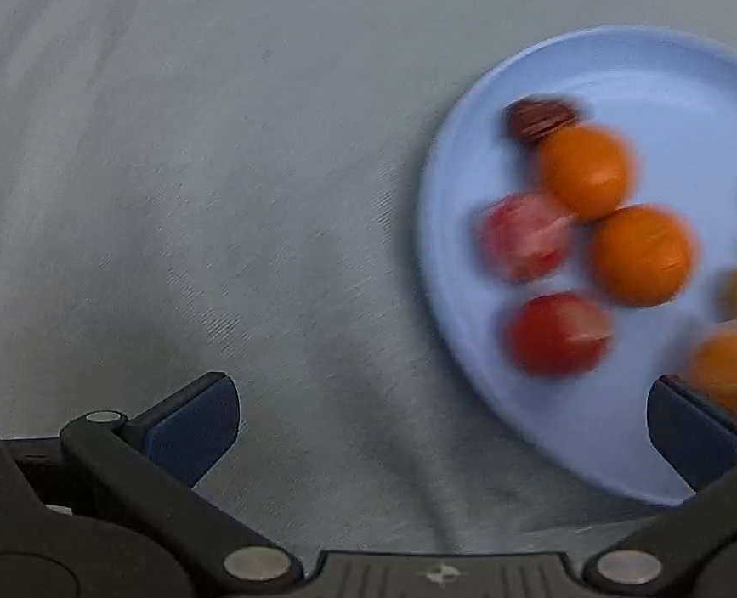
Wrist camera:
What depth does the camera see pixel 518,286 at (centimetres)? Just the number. 22
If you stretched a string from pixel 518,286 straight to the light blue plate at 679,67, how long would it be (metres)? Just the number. 0.13
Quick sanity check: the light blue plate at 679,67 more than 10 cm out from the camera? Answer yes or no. Yes.
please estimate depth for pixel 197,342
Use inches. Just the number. 9
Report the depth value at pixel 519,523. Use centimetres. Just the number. 20
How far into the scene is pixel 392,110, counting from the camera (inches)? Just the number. 10
